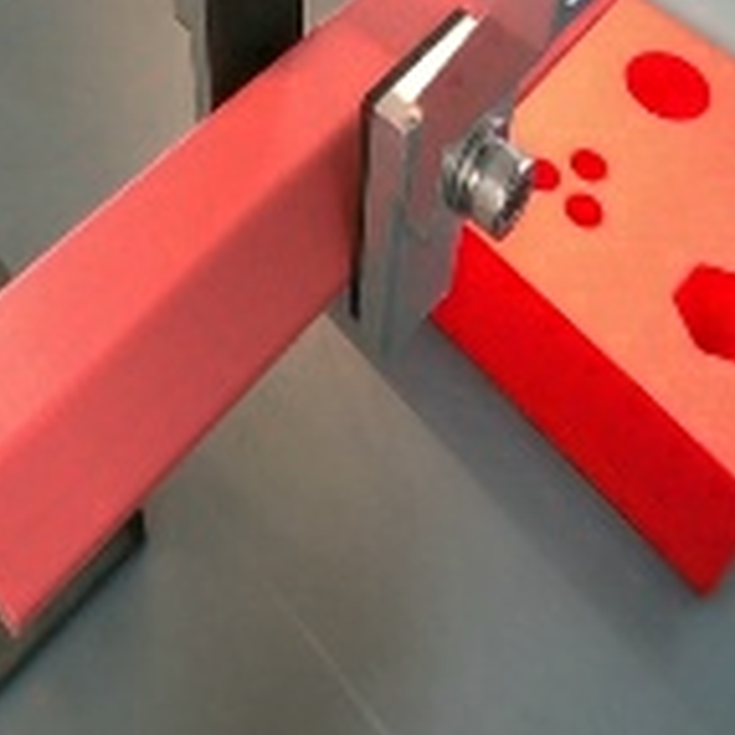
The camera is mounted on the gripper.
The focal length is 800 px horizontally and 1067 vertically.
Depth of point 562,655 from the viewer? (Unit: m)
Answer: 0.287 m.
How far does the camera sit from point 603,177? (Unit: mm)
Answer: 329 mm.
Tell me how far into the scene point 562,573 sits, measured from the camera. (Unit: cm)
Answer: 30.2 cm.
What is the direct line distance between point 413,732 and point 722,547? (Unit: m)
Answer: 0.115 m.
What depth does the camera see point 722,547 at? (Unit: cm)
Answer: 28.4 cm.
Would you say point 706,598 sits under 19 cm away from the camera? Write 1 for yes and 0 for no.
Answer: 0
